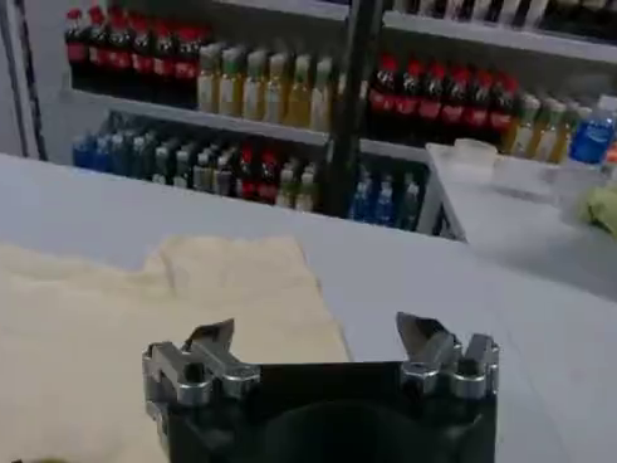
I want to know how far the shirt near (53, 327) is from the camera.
Its depth is about 34.1 centimeters.

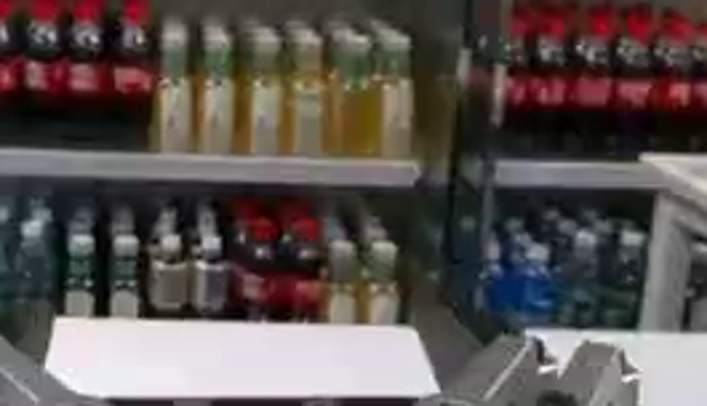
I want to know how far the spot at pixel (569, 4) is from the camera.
Its depth is about 168.2 centimeters.

